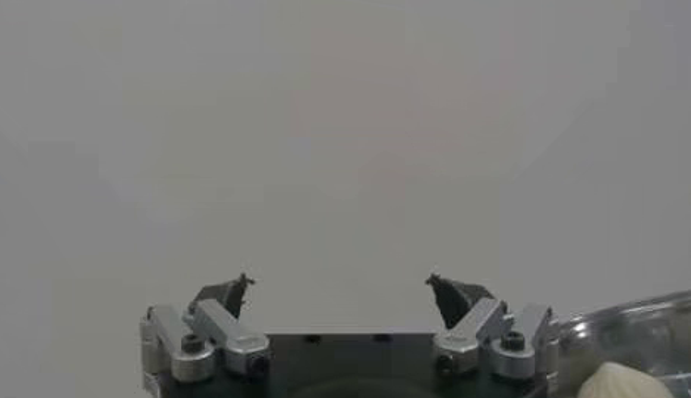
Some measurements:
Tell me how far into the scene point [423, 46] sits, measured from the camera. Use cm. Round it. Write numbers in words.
fifty-two centimetres
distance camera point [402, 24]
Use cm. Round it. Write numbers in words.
fifty-two centimetres
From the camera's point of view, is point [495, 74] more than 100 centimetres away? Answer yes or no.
no
